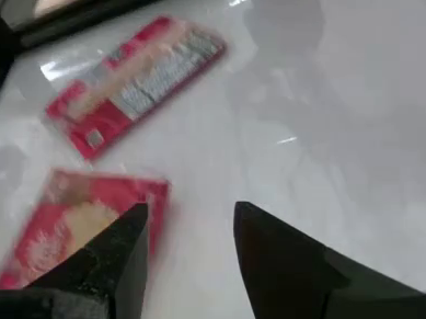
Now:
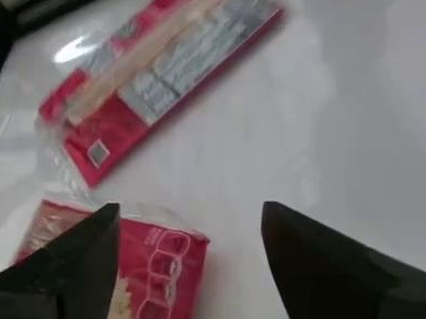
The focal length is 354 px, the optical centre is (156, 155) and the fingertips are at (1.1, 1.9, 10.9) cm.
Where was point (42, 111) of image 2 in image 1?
[48, 111]
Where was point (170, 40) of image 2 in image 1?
[148, 63]
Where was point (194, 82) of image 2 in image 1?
[165, 92]
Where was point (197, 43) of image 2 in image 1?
[167, 66]
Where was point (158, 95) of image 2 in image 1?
[138, 100]
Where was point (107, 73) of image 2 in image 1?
[101, 85]
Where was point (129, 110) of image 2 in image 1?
[118, 110]
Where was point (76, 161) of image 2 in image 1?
[76, 144]
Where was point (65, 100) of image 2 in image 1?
[67, 103]
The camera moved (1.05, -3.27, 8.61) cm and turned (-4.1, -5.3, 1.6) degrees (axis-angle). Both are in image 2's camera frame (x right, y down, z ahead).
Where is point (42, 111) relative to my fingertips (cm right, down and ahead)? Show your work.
Same point in image 1: (48, 111)
Lens distortion: small
Corrected for the turn = (48, 111) rotated by (4.1, 5.3, -1.6) degrees = (80, 89)
Disparity in x = 80 - 42 = 38 px
Pixels from centre = 80 - 156 = -76 px
Depth = (focal length × move right - pixels from centre × move ahead) / disparity = (354 × 1.05 - (-76) × 8.61) / 38 = (371.7 - (-654.36)) / 38 = 1026.06 / 38 = 27.0 cm
Right of the camera = (x - centre x) × depth / focal length = (42 - 156) × 27.0 / 354 = -8.7 cm
Down from the camera = (y - centre y) × depth / focal length = (111 - 155) × 27.0 / 354 = -3.4 cm
Offset = (right, down, depth) - fingertips = (-8.7, -3.4, 27.0) - (1.1, 1.9, 10.9) = (-9.8, -5.3, 16.1) cm
Between the fingers? no
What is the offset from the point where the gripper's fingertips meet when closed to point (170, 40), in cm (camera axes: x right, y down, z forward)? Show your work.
Same point in image 1: (148, 63)
Lens distortion: small
Corrected for the turn = (148, 63) rotated by (4.1, 5.3, -1.6) degrees = (178, 35)
Disparity in x = 178 - 170 = 8 px, too small to triangulate
Estimated depth ≈ 22.9 cm
Right of the camera = (x - centre x) × depth / focal length = (170 - 156) × 22.9 / 354 = 0.9 cm
Down from the camera = (y - centre y) × depth / focal length = (40 - 155) × 22.9 / 354 = -7.4 cm
Offset = (right, down, depth) - fingertips = (0.9, -7.4, 22.9) - (1.1, 1.9, 10.9) = (-0.2, -9.3, 12.0) cm
Between the fingers? no
